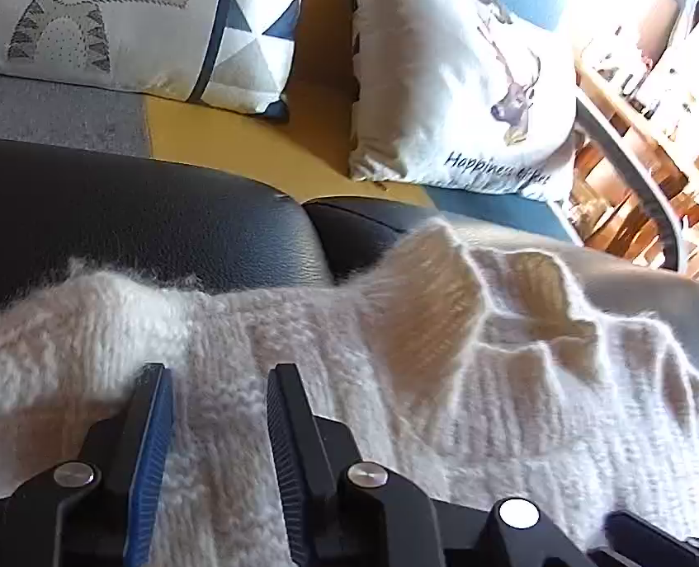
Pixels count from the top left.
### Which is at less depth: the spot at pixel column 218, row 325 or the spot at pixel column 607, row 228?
The spot at pixel column 218, row 325.

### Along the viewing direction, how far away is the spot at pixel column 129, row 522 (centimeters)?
Around 6.7cm.

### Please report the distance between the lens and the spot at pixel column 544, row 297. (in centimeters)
Around 23.4cm.

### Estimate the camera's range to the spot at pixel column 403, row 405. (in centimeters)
Around 15.6cm.

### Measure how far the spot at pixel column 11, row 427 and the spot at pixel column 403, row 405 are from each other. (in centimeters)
Around 11.1cm.

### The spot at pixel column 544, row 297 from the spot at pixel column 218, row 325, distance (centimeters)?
Around 16.3cm.

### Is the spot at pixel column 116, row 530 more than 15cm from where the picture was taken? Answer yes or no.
No.

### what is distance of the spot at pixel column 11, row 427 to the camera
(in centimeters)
Around 8.8cm.

